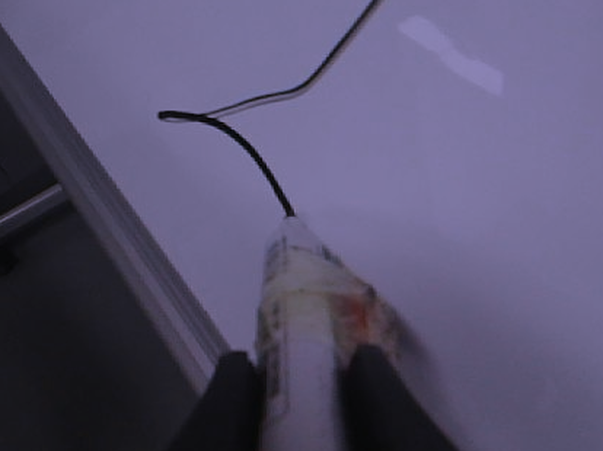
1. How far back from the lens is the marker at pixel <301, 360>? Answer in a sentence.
The camera is 10.2 cm from the marker at pixel <301, 360>.
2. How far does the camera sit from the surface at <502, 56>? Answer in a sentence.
It's 16.5 cm away.
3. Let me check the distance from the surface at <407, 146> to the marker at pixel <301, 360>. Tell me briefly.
9.3 cm
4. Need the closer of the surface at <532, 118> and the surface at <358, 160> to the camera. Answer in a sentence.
The surface at <532, 118> is nearer the lens.
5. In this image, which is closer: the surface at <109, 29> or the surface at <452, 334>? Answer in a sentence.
The closer one is the surface at <452, 334>.
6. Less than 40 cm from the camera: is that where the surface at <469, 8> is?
Yes
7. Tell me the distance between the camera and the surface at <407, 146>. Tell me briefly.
Roughly 18.3 cm from the viewpoint.
